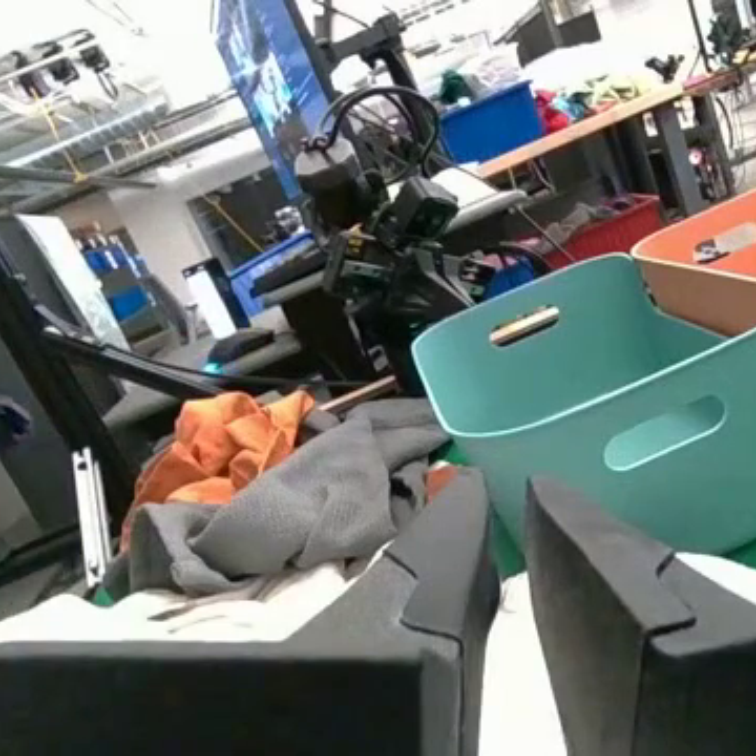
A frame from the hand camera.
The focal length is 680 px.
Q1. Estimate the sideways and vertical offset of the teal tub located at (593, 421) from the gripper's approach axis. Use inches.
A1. right: 2.3, down: 2.8

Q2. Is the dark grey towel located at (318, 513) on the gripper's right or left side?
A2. left

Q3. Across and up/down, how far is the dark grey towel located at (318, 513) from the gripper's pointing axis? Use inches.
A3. left: 3.5, down: 6.8

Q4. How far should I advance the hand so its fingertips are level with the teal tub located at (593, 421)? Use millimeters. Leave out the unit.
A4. 189

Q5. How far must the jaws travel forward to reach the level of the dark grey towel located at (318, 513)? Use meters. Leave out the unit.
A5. 0.276

